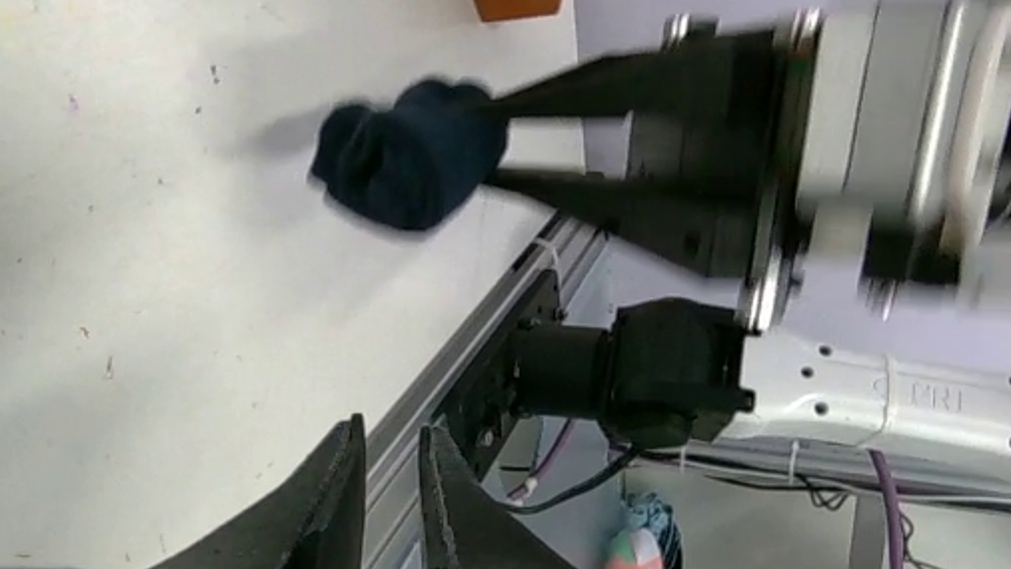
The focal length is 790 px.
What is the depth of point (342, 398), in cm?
36.2
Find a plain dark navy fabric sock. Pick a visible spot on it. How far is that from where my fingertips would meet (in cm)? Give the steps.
Where the fingertips would meet: at (391, 439), depth ≈ 14.9 cm
Plain dark navy fabric sock: at (406, 162), depth ≈ 22.5 cm
Forward = object depth − fingertip depth = 22.5 − 14.9 = 7.6 cm
Right of the fingertips ≈ 0.1 cm
Down from the fingertips ≈ -7.1 cm
Total distance = √(forward² + right² + down²) = √(7.6² + 0.1² + (-7.1)²) = 10.4 cm
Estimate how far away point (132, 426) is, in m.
0.248
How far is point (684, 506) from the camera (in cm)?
98.7
